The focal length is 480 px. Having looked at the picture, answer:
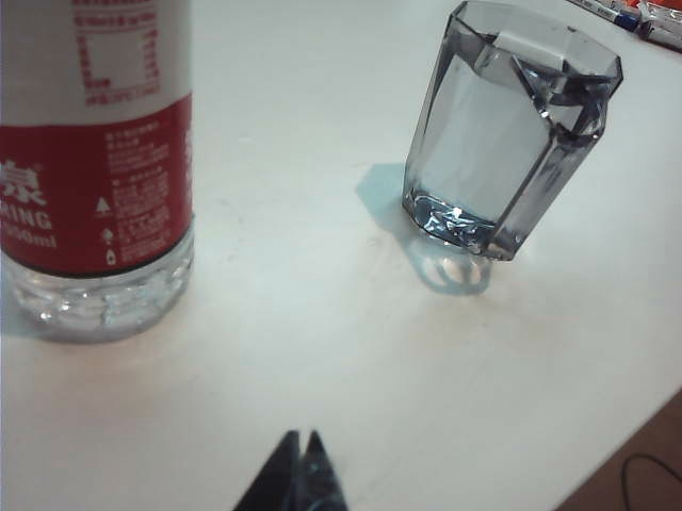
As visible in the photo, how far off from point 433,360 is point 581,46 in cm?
16.9

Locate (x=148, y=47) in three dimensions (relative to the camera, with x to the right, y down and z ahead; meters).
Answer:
(-0.050, -0.052, 0.121)

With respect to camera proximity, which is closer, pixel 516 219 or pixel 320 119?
pixel 516 219

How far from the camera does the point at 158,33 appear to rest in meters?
0.121

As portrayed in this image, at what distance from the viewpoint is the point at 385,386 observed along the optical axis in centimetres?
19.1

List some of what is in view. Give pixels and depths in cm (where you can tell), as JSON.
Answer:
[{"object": "grey mug", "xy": [506, 138], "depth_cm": 20.1}, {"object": "white desk", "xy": [320, 351], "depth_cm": 19.6}, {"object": "water bottle", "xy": [96, 170]}]

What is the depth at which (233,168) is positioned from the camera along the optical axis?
0.271 meters

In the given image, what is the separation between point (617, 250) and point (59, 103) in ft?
0.974

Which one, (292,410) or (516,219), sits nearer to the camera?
(292,410)

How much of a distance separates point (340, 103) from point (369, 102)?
25 millimetres

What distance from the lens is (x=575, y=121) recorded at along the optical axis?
7.37 inches

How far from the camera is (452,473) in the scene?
6.77 inches

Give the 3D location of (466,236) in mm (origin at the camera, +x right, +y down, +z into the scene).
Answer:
(59, -10, 246)

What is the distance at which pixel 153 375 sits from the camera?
0.174 m

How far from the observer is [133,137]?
0.132 metres

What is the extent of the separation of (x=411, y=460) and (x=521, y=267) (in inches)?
5.31

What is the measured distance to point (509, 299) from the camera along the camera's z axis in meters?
0.244
